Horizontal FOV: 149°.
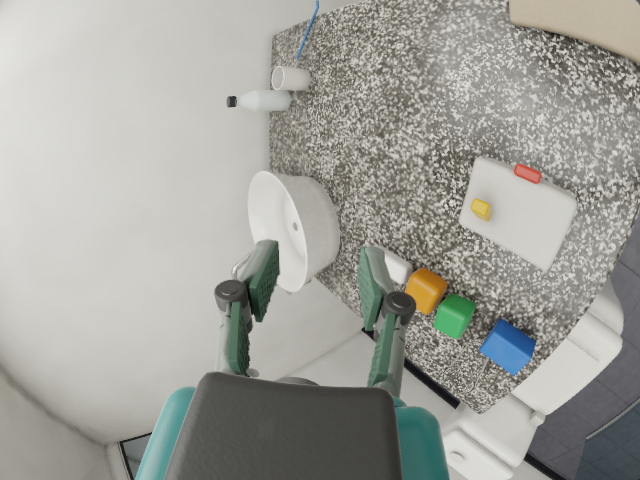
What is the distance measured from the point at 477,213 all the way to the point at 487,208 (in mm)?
15

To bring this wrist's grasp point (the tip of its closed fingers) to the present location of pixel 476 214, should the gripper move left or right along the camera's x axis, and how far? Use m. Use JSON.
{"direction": "right", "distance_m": 0.192}

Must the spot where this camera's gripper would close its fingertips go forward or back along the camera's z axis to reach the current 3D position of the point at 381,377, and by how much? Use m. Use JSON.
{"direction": "back", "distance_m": 0.066}

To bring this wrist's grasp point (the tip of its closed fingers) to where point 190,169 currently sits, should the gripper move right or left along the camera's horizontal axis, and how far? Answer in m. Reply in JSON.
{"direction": "left", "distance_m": 0.424}

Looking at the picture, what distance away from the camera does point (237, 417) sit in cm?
2.6

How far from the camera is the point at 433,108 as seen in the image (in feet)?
1.119

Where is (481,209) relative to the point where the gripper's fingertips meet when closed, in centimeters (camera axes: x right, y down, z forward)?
(18.4, -5.3, 9.7)

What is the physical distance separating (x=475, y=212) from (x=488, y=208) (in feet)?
0.058

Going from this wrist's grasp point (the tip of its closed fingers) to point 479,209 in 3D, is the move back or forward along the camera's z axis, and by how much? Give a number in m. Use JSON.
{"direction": "forward", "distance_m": 0.099}

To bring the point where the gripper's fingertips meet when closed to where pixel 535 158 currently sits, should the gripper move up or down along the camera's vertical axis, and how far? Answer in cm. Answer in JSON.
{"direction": "up", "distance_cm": 13.3}

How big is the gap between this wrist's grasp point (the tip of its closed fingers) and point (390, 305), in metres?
0.051

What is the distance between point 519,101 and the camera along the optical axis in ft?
0.729

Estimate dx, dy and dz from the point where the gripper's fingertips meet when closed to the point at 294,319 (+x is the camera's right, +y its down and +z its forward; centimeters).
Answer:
(-15.3, 46.4, 128.1)

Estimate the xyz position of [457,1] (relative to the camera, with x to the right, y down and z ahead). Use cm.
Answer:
(22.4, -38.9, 21.1)

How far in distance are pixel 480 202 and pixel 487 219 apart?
1.36 inches

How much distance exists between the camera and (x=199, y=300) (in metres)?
0.939

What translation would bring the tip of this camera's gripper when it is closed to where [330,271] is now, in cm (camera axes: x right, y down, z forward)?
(3.3, 7.8, 60.6)

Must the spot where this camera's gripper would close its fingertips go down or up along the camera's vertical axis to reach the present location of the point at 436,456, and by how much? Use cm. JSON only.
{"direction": "down", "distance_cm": 2.8}

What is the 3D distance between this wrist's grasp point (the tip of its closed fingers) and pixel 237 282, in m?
0.048

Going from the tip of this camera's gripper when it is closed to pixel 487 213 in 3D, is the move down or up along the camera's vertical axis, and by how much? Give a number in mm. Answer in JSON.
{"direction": "up", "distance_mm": 49}
